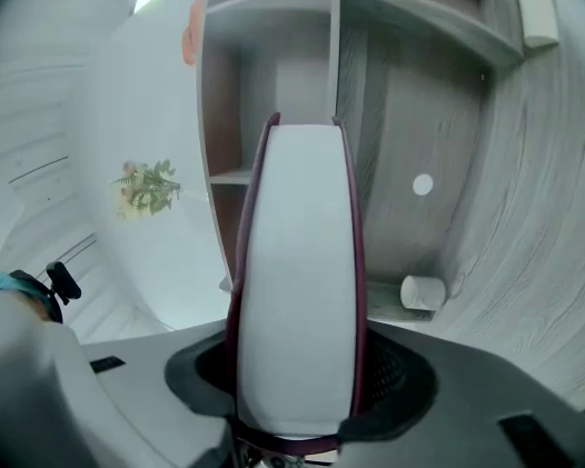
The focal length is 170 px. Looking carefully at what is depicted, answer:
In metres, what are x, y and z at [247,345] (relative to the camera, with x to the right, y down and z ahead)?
(-0.024, 0.057, 0.076)

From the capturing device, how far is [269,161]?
0.10m

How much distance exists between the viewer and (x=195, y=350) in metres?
0.06

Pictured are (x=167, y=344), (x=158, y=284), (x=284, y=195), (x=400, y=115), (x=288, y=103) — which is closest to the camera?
(x=167, y=344)

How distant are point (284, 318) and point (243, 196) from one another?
37.7 cm

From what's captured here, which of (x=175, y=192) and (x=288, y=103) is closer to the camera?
(x=288, y=103)

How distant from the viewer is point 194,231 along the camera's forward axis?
574mm

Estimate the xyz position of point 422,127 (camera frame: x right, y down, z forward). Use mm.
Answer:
(266, -224, 258)

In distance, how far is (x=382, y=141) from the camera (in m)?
0.30

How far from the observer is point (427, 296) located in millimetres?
323

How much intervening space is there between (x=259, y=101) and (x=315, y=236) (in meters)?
0.38

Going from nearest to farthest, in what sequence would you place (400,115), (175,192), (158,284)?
(400,115) → (175,192) → (158,284)

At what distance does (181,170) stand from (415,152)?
2.065 ft

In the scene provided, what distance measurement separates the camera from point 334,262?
0.09 m

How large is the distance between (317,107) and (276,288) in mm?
369

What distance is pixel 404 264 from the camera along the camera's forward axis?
419 millimetres

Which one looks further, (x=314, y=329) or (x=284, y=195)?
(x=284, y=195)

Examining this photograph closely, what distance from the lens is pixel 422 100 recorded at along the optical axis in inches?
9.09

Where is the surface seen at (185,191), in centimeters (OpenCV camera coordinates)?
(-27.4, -10.6, 38.6)

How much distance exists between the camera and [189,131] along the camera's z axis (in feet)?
1.29

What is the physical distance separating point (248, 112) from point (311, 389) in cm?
46.2

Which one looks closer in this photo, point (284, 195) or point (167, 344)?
point (167, 344)
